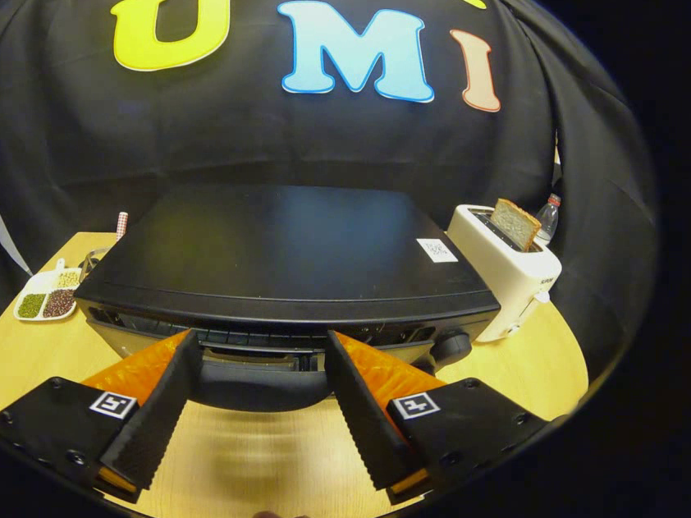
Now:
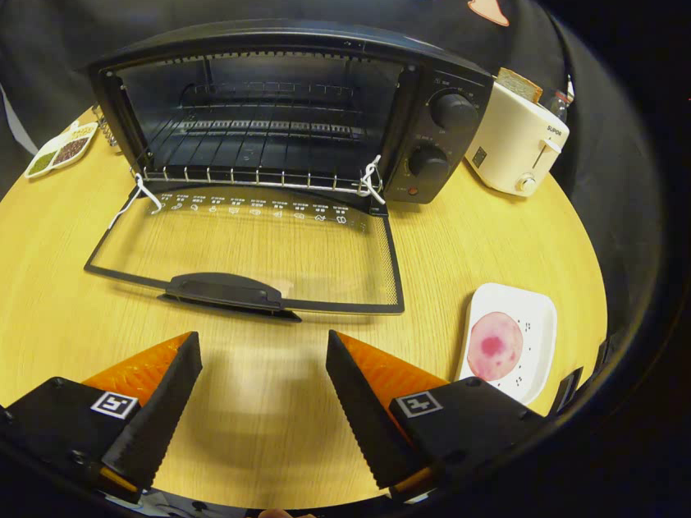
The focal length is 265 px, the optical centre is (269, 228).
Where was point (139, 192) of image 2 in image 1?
hidden
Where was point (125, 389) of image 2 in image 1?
on the gripper
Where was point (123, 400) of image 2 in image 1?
on the gripper
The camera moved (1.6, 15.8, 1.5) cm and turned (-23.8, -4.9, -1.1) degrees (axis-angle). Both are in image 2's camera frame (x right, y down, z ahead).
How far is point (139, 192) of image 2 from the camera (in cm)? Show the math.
Same point in image 1: hidden, so can't triangulate
Depth by eye ≈ 23.9 cm
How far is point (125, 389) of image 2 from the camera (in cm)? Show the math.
Same point in image 1: it moves with the camera, so can't triangulate
Depth by eye ≈ 7.3 cm
